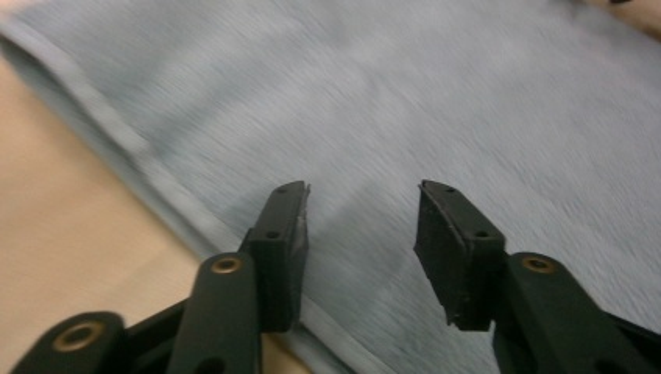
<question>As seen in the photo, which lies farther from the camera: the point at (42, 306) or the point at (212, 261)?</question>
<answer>the point at (42, 306)</answer>
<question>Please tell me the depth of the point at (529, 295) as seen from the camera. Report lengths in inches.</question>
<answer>around 2.4 inches</answer>
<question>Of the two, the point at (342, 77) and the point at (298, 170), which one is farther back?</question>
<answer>the point at (342, 77)</answer>
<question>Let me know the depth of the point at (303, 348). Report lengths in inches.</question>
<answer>around 3.8 inches</answer>
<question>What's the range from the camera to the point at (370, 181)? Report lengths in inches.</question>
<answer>around 5.9 inches</answer>
